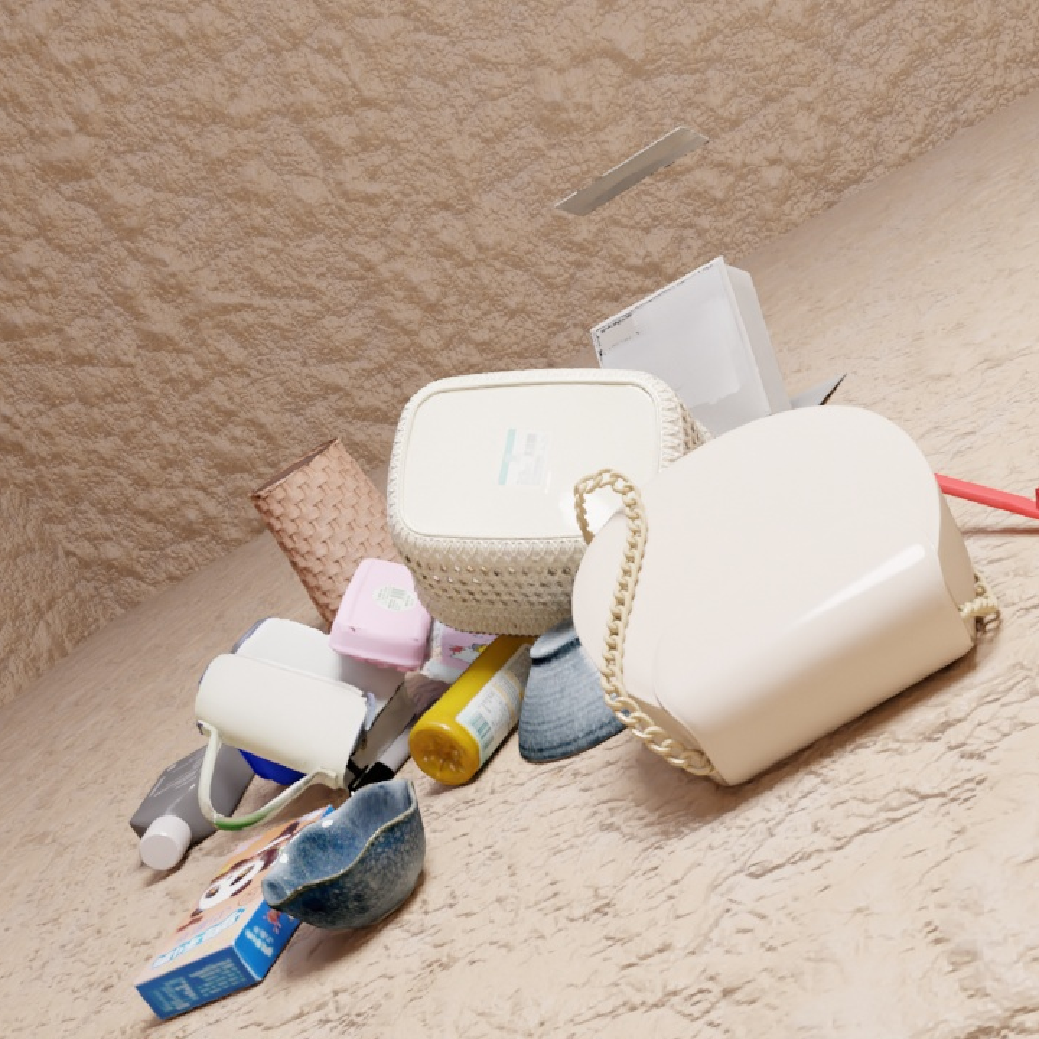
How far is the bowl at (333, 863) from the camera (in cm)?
79.5
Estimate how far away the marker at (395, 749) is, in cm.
102.7
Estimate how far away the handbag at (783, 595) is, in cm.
72.8
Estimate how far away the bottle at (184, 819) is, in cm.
117.9
